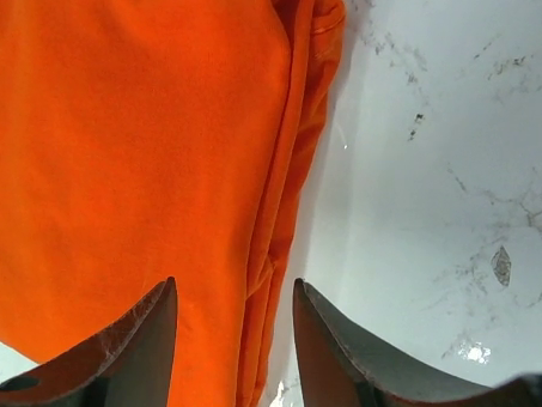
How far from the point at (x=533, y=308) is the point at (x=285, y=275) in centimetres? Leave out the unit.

8.9

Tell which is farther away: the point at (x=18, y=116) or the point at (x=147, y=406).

point at (x=18, y=116)

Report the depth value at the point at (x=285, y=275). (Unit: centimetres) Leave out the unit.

19.5

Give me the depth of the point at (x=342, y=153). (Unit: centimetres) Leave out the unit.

17.1

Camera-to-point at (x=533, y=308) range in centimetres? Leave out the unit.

16.0

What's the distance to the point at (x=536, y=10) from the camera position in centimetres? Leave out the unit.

13.6

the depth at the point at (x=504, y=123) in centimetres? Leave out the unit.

14.8

